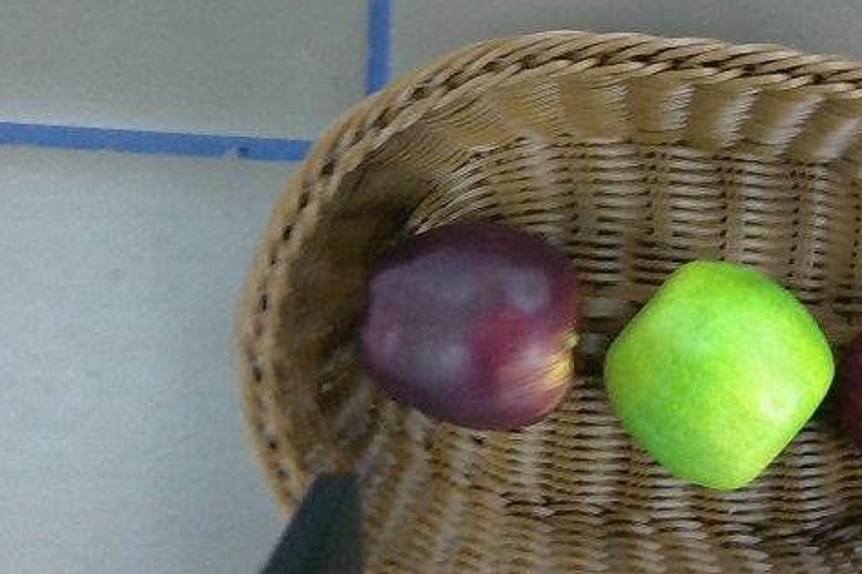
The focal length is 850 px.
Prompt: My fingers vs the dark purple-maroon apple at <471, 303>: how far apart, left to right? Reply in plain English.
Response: Centering the tool tip on the dark purple-maroon apple at <471, 303> calls for a sideways translation of 4.0 centimeters left.

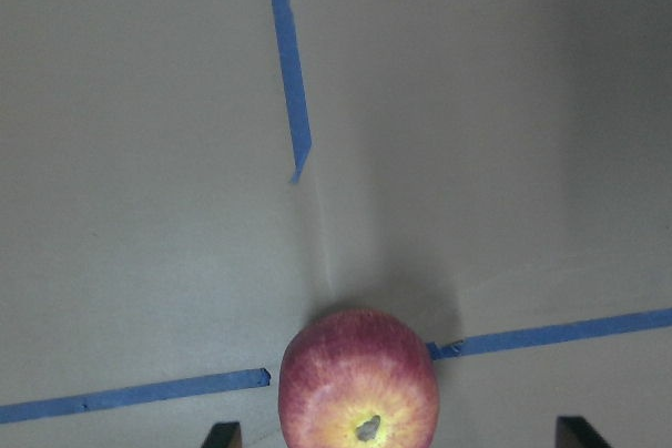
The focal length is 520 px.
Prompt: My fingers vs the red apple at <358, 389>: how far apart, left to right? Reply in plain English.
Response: Centering the tool tip on the red apple at <358, 389> calls for a sideways translation of 1.1 centimeters left.

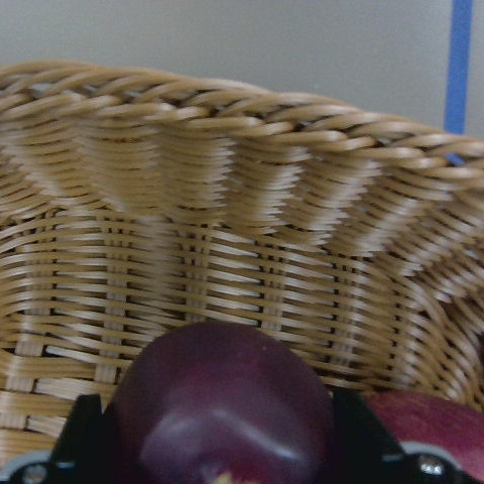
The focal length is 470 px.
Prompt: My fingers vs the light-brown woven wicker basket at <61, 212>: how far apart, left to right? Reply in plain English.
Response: Centering the tool tip on the light-brown woven wicker basket at <61, 212> calls for a sideways translation of 6.1 centimeters left.

